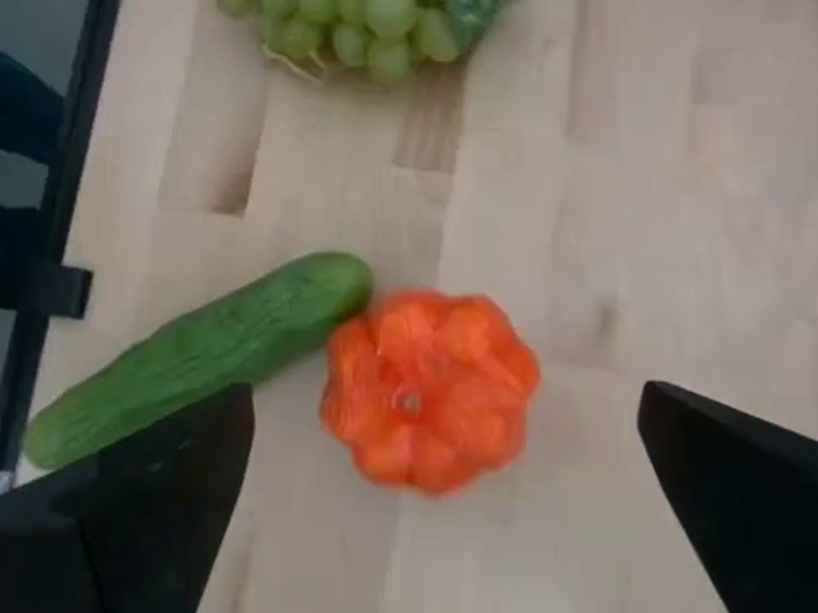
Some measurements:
Prompt: Quick one: depth of the orange-red pepper at <430, 390>?
Response: approx. 17.7 centimetres

Prompt: Tell me the width of the orange-red pepper at <430, 390> in the real world.
Response: approx. 6.8 centimetres

Prompt: Say how far the orange-red pepper at <430, 390> is from the cucumber at <196, 358>.
Response: approx. 9.9 centimetres

